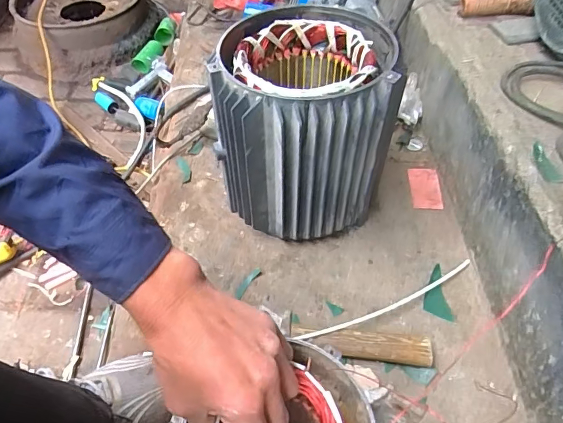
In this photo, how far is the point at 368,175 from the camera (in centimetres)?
58.3

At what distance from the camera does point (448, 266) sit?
0.64 m

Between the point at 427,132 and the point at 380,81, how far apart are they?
359 millimetres

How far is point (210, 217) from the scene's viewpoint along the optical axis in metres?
0.70

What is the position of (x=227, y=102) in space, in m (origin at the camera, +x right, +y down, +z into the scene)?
(-0.066, -0.132, 0.494)

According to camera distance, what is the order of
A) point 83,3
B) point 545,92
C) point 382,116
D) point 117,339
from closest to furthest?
point 382,116 < point 117,339 < point 545,92 < point 83,3

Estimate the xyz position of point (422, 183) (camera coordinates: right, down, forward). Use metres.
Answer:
(0.244, -0.050, 0.747)

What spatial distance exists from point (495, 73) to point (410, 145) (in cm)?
18.7

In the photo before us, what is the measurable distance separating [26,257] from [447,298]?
776 mm

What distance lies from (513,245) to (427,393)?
212mm

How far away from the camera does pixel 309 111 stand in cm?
46.5

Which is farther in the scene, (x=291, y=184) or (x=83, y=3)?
(x=83, y=3)

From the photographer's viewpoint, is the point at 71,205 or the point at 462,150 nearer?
the point at 71,205

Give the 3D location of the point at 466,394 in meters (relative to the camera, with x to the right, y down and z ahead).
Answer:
(0.224, 0.223, 0.532)

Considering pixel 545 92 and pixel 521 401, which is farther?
pixel 545 92

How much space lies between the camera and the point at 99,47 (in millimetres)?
1197

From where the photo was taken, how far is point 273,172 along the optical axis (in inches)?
21.39

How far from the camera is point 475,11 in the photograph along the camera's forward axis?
78.2cm

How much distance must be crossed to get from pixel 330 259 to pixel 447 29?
0.49 m

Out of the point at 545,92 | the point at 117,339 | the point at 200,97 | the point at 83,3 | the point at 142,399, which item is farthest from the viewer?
the point at 83,3

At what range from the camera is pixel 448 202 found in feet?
2.34

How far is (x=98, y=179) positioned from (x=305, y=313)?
381mm

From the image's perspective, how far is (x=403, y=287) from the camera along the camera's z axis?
0.61m
